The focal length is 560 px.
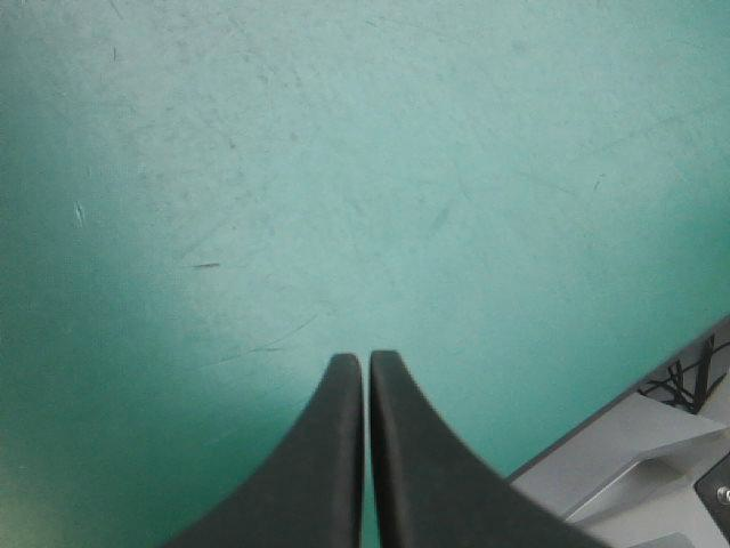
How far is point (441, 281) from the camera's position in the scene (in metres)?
0.235

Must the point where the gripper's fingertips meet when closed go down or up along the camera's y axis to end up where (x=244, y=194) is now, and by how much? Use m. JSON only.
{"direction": "up", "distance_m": 0.052}

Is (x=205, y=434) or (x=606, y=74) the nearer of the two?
(x=205, y=434)

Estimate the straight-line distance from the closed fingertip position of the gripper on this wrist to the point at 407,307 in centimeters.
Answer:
11.0

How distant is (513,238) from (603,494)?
10.7 cm

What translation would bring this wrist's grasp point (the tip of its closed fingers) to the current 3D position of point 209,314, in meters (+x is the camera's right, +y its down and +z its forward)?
(-0.058, -0.006, 0.091)

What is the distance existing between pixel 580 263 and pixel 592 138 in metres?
0.063

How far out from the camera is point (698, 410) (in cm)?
24.8

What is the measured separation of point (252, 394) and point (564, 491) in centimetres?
12.5

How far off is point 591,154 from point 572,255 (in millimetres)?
52

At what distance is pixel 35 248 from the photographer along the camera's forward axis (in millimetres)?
203

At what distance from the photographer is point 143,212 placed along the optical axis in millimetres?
215

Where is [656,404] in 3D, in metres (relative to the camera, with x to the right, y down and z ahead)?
(0.126, 0.068, 0.243)

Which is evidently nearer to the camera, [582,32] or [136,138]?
[136,138]

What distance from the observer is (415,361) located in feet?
0.734

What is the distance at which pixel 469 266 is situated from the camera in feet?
0.786

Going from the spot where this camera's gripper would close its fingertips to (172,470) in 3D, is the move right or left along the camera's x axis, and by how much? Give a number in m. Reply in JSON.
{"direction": "left", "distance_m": 0.066}

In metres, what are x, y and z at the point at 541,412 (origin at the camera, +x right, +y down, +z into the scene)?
(0.073, 0.068, 0.229)

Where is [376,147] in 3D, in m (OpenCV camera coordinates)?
(0.007, -0.042, 0.244)

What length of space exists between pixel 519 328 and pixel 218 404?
0.408 feet

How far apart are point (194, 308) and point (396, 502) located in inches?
6.20

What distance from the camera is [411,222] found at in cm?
23.9

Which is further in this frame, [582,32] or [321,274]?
[582,32]

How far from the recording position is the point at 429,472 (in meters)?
0.074

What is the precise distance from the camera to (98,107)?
0.727ft
